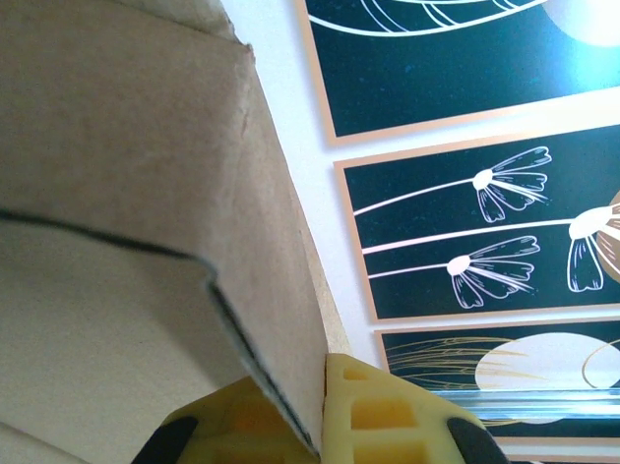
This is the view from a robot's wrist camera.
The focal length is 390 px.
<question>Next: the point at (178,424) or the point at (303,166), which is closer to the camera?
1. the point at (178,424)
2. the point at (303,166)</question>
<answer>1. the point at (178,424)</answer>
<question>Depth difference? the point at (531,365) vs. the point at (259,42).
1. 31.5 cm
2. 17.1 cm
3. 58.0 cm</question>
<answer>1. 31.5 cm</answer>
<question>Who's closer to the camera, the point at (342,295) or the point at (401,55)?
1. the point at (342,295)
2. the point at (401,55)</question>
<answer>2. the point at (401,55)</answer>
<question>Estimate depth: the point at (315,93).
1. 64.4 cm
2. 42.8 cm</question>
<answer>2. 42.8 cm</answer>
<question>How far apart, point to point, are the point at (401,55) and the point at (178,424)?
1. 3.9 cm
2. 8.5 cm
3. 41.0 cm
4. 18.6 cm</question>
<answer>3. 41.0 cm</answer>
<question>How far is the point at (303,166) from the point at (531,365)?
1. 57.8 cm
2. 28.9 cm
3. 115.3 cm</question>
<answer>1. 57.8 cm</answer>
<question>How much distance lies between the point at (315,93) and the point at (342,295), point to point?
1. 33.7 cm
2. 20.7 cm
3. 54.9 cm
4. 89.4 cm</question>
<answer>1. 33.7 cm</answer>
